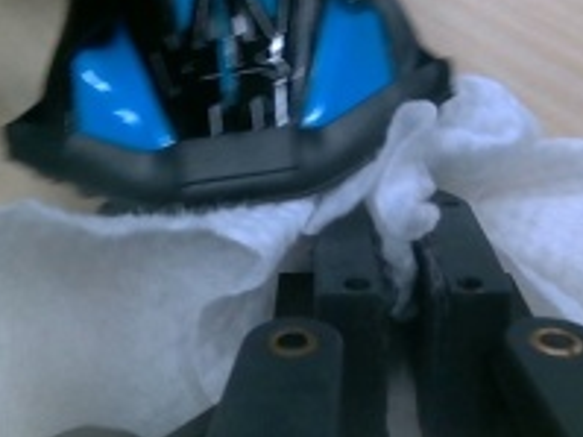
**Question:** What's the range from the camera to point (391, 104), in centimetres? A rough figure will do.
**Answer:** 9 cm

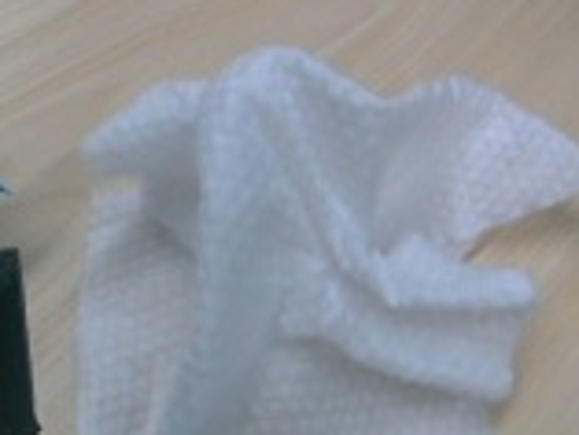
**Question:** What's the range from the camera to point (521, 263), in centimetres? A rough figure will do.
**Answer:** 20 cm

